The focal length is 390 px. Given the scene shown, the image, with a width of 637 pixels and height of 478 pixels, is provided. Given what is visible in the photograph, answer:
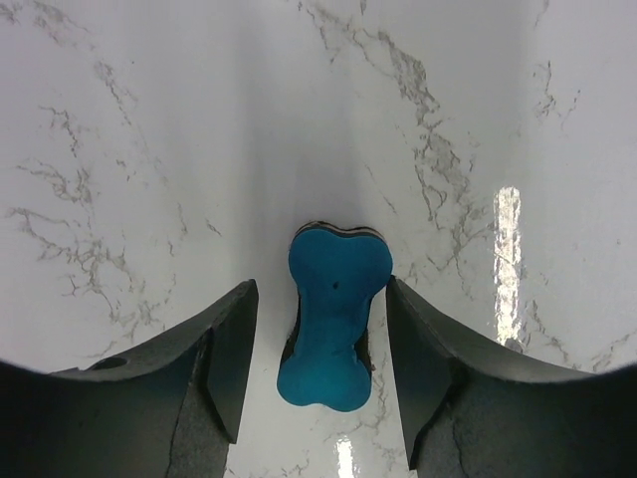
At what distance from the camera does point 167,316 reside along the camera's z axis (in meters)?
0.176

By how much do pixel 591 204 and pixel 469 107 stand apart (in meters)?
0.061

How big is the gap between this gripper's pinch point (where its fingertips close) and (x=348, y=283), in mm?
14

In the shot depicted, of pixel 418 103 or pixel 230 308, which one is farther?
pixel 418 103

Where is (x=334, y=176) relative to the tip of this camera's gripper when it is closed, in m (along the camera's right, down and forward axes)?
(0.006, -0.044, 0.005)

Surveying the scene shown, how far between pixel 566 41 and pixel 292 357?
152 mm

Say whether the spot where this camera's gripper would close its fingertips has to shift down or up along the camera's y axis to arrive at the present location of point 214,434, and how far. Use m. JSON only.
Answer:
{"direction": "down", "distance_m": 0.028}

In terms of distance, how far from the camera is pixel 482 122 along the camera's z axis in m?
0.145

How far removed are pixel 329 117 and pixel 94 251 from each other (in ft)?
0.388

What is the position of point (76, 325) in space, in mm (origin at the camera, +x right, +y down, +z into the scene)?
(-116, 40, 181)

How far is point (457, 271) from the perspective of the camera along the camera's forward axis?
0.523 feet

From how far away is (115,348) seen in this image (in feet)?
0.598

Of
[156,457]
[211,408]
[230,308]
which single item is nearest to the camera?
[156,457]

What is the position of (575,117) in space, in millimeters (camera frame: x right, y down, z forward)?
(93, -45, 142)

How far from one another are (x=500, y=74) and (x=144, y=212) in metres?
0.150

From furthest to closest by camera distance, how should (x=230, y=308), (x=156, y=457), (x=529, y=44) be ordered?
1. (x=529, y=44)
2. (x=230, y=308)
3. (x=156, y=457)

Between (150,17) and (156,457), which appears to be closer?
(156,457)

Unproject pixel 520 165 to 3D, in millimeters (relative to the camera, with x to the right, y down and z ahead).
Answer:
(75, -28, 148)

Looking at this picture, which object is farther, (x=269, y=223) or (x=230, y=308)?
(x=269, y=223)

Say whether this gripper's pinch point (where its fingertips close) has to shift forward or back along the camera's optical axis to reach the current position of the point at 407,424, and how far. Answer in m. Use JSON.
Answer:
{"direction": "back", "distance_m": 0.036}

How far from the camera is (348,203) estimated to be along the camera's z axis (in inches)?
6.16

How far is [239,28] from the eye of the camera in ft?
0.474

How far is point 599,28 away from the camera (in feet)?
0.441

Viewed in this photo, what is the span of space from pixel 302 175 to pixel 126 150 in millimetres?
73

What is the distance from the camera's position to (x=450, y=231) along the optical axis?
15.6 centimetres

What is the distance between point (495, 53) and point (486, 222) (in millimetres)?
62

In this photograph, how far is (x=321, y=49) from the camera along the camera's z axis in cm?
14.4
